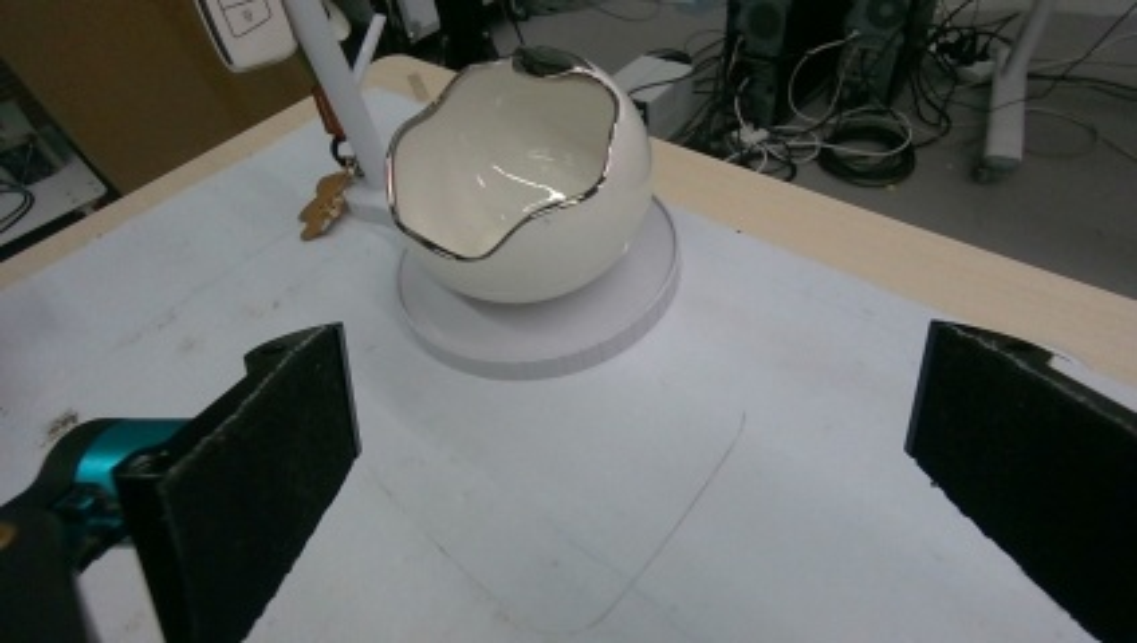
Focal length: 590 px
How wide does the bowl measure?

0.121 m.

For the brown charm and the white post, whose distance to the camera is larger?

The brown charm.

